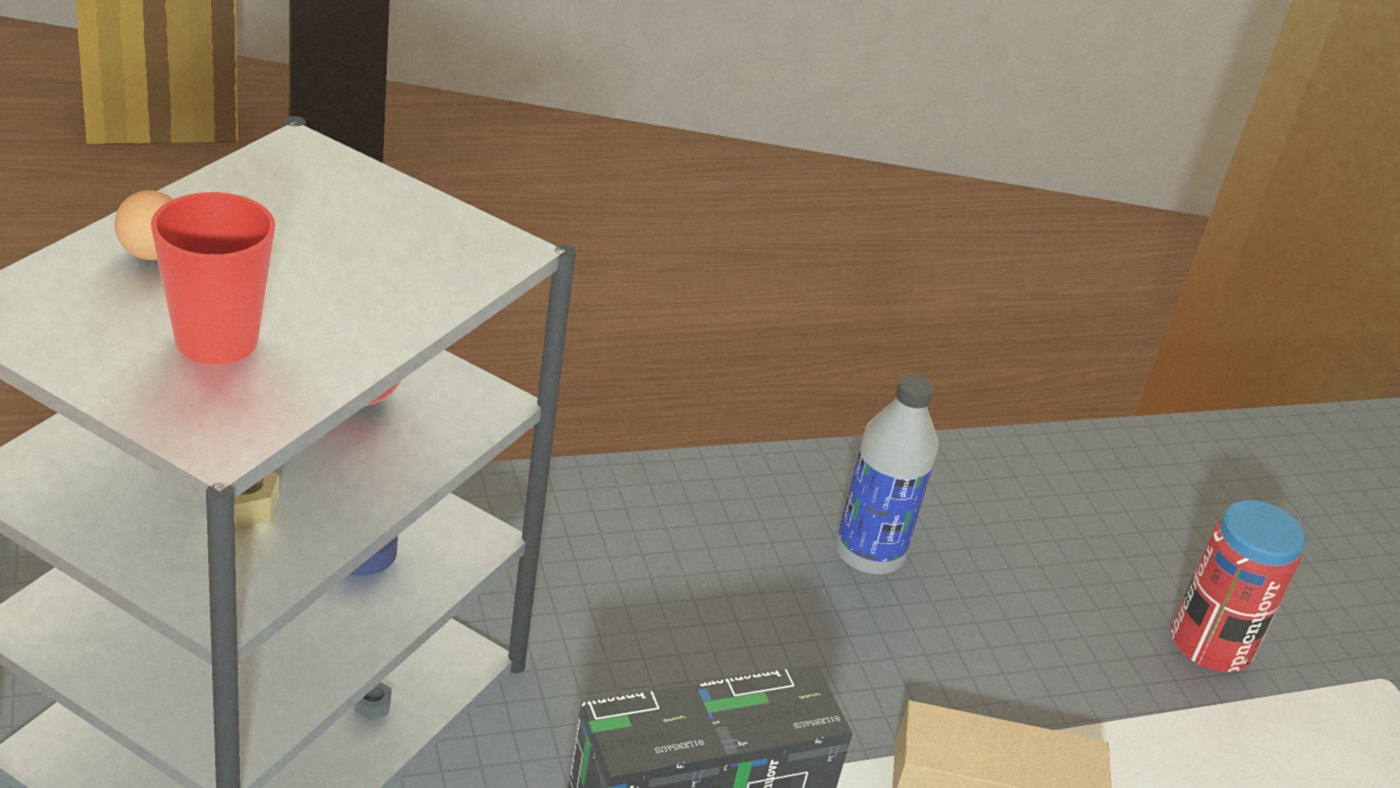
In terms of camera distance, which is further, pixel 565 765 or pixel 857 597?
pixel 857 597

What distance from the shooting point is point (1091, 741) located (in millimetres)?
1361

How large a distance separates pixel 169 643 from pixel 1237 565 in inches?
33.44

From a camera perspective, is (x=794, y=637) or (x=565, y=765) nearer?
(x=565, y=765)

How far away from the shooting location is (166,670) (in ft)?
3.821

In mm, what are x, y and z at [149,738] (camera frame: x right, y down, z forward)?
(-353, 221, 1118)

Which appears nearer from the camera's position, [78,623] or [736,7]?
[78,623]

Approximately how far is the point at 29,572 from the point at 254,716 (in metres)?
0.369

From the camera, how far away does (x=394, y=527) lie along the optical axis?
112.0cm

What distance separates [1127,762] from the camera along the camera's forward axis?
4.654 feet

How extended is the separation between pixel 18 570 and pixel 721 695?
63.0 cm

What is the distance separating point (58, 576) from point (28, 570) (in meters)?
0.215

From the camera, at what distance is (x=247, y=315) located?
0.999m

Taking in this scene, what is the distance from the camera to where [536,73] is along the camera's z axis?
3.752 metres

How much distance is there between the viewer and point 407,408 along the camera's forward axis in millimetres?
1213

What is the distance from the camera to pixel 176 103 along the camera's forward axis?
11.172 feet

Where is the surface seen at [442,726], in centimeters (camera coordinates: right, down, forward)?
(-19.6, 25.4, 132.9)
